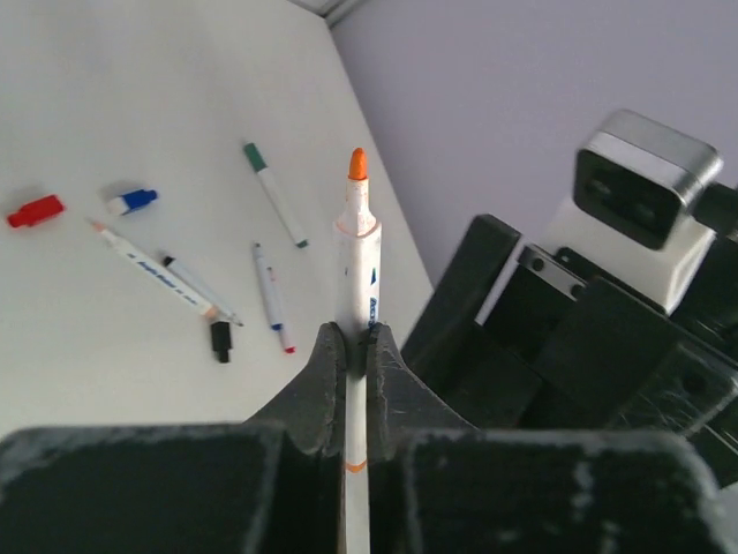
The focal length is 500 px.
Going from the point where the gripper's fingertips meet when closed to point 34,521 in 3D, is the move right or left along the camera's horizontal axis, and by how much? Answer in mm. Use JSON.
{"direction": "left", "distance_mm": 18}

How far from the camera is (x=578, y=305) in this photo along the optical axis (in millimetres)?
201

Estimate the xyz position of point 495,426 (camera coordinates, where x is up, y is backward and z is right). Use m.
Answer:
(-0.069, -0.228, 0.058)

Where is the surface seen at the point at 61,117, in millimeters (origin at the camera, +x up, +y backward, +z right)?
(120, -366, -231)

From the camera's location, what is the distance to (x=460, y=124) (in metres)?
0.75

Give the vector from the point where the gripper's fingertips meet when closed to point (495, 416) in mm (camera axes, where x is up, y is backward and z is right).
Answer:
(-46, -78, 61)

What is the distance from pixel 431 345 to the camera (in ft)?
0.69

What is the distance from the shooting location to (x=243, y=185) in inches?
19.67

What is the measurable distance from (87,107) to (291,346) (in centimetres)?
26.1

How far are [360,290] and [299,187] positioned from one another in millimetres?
462

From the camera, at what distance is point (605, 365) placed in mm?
196

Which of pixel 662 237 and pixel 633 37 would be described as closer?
pixel 662 237

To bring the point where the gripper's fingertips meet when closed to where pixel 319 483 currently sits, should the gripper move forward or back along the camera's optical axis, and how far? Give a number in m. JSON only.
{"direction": "back", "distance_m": 0.102}

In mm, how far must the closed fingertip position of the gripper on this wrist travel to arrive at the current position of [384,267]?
517

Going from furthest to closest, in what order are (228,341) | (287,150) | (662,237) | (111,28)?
(287,150), (111,28), (228,341), (662,237)

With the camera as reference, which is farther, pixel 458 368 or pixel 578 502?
pixel 458 368

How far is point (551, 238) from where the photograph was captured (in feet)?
0.73

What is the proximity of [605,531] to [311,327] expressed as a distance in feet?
1.59

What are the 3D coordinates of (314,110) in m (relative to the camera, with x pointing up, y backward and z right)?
(0.223, -0.662, -0.074)

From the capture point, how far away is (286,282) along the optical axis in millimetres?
500

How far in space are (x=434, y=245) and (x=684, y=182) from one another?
2.075 ft

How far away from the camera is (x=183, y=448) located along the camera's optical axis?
0.110 feet

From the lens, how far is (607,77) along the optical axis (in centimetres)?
64.7

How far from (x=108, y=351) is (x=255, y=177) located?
24.9 cm

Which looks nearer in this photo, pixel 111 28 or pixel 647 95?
pixel 111 28

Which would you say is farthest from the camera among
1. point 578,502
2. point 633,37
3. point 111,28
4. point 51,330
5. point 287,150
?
point 633,37

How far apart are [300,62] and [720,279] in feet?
1.95
